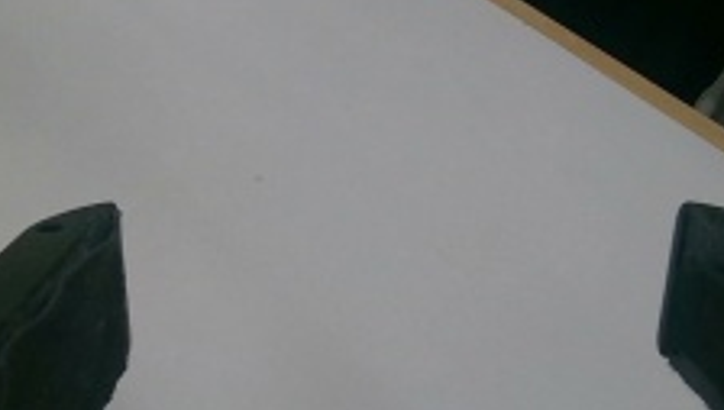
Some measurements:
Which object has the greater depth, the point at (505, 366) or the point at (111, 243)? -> The point at (505, 366)
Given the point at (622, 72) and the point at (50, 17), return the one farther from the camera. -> The point at (622, 72)
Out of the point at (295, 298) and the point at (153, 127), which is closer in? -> The point at (295, 298)
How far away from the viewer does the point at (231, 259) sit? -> 22.7 cm
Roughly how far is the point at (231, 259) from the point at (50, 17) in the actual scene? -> 15.1 cm
